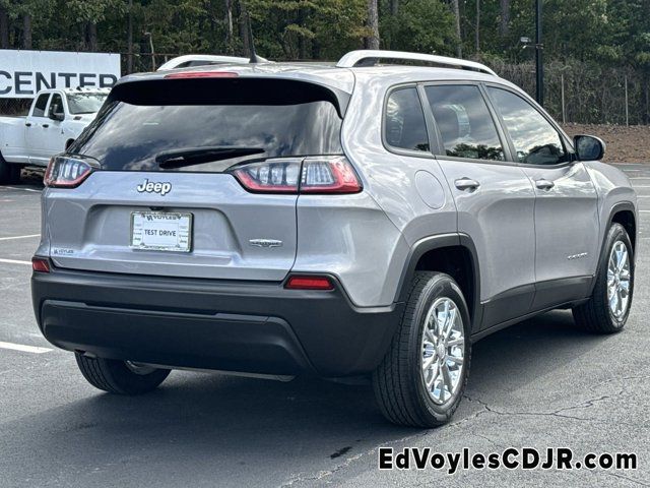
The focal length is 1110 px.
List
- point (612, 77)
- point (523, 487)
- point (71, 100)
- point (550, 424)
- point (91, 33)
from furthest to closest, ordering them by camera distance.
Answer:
point (91, 33) > point (612, 77) > point (71, 100) > point (550, 424) > point (523, 487)

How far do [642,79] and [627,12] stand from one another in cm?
1101

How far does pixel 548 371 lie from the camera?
6520 mm

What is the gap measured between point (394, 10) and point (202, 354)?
166ft

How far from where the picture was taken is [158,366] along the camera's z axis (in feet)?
17.0

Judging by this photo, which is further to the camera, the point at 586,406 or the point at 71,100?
the point at 71,100

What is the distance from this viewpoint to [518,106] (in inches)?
261

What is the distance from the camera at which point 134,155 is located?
16.8 feet

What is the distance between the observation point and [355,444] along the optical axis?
5148mm

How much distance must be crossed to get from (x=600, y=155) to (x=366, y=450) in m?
2.87

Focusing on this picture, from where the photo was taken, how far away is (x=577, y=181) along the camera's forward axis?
273 inches

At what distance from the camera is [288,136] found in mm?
4875

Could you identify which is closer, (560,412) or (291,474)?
(291,474)

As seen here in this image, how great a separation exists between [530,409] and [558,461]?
824mm

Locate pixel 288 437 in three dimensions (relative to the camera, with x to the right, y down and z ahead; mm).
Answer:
(-171, 919, 5281)

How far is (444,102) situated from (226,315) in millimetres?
1864

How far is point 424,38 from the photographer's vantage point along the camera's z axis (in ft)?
169

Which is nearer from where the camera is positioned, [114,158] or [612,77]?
[114,158]

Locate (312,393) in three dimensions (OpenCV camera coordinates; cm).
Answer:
(-7, 82, 607)

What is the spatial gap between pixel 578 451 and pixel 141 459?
1952 millimetres

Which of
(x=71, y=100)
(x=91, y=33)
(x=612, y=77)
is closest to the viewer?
(x=71, y=100)

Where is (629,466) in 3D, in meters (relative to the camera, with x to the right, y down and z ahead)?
(1.30, 0.95, 4.77)

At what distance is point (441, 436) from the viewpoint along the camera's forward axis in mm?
5215
